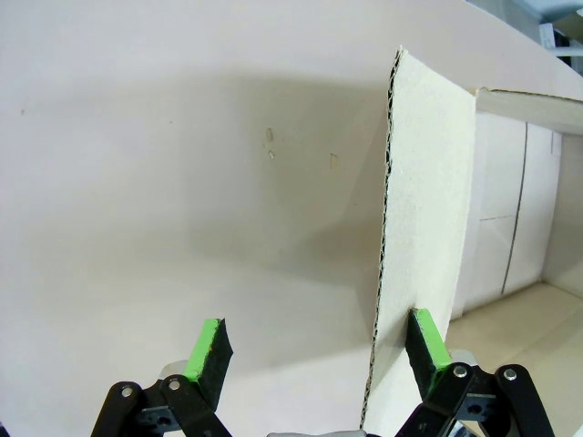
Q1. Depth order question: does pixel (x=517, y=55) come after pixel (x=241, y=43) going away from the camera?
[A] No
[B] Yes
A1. [B] Yes

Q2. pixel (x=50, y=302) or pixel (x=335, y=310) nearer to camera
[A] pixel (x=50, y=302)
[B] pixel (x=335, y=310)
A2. [A] pixel (x=50, y=302)

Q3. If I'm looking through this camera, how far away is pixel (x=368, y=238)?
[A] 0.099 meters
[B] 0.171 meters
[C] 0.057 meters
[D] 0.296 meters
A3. [D] 0.296 meters

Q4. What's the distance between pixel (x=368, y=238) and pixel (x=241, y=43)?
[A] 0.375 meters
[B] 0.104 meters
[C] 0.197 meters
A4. [C] 0.197 meters

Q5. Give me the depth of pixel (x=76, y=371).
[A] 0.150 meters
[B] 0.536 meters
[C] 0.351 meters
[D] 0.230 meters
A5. [D] 0.230 meters

